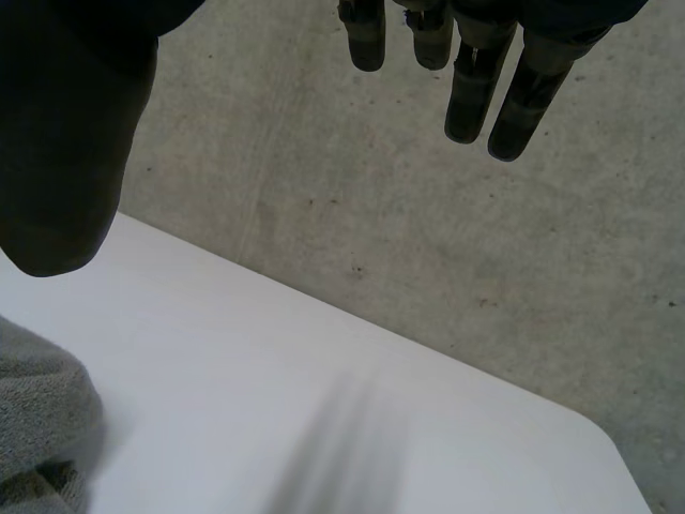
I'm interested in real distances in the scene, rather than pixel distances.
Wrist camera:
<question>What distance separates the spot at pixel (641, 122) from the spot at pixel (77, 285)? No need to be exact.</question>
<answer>76 cm</answer>
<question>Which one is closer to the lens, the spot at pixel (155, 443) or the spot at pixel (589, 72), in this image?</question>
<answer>The spot at pixel (155, 443)</answer>
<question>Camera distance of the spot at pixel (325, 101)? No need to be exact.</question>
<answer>65 cm</answer>
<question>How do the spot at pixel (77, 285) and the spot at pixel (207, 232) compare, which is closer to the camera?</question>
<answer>The spot at pixel (77, 285)</answer>
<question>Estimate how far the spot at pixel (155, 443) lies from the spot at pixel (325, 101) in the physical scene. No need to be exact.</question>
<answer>51 cm</answer>
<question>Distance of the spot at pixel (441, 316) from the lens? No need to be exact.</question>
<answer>68 cm</answer>
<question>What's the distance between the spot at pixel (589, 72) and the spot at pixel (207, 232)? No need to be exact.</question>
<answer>64 cm</answer>
